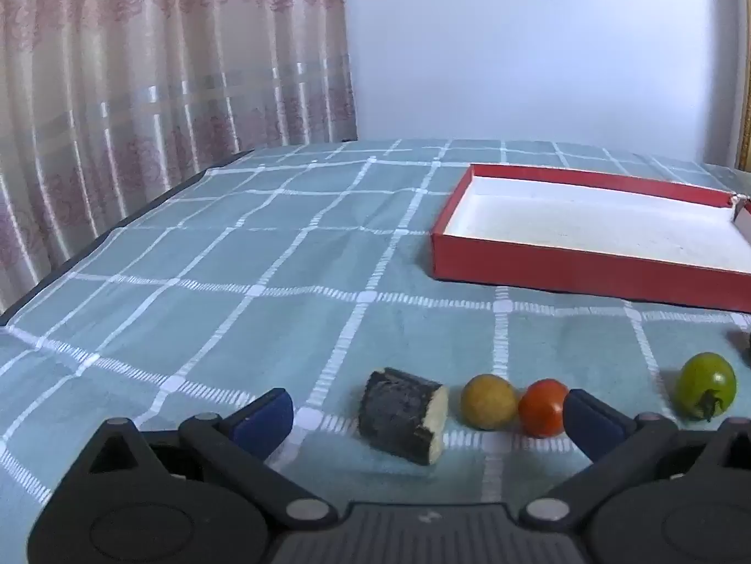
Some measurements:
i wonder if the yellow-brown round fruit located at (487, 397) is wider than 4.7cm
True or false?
False.
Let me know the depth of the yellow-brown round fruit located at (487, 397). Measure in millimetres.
About 170mm.
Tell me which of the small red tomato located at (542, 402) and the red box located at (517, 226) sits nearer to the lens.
The small red tomato.
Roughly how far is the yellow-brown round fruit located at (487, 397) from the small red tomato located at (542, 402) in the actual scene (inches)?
About 0.9in.
